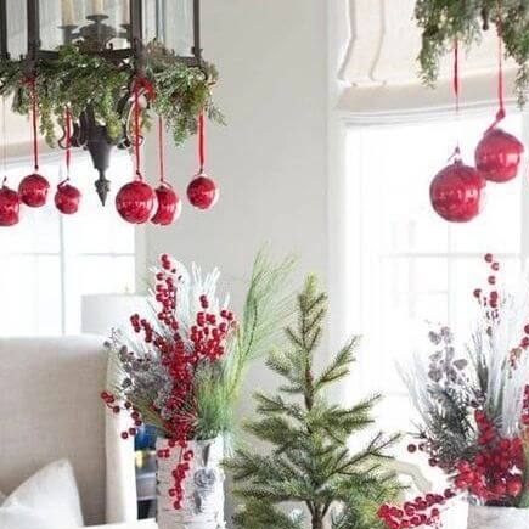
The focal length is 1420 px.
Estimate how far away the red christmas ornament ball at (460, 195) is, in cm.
190.4
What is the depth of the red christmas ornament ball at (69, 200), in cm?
279.9
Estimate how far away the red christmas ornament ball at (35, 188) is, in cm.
273.4
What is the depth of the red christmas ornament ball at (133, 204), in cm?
252.1
